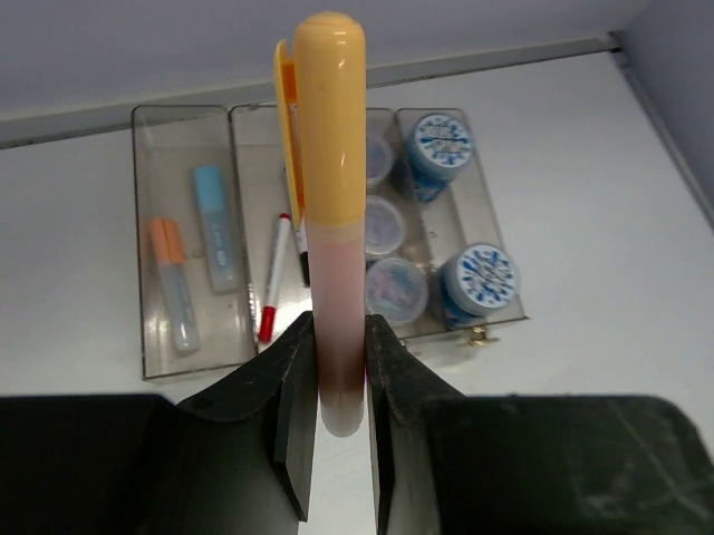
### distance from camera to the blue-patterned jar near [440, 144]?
41.2 centimeters

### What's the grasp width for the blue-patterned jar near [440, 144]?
6.2 centimeters

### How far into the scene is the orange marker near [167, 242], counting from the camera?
37.3 centimeters

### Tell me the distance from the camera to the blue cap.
39.8 centimeters

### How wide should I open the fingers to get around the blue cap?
2.6 centimeters

